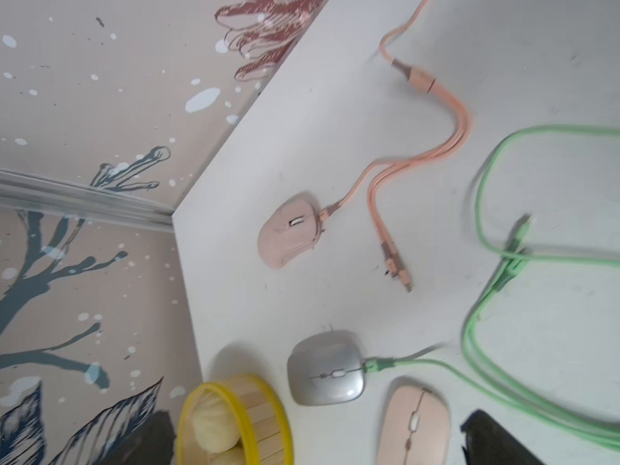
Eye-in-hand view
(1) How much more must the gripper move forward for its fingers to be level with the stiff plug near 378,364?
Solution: Roughly 16.9 centimetres.
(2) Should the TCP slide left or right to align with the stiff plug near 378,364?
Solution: Right.
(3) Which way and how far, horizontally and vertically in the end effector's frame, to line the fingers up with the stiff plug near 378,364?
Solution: Right by 6.4 centimetres / down by 15.1 centimetres.
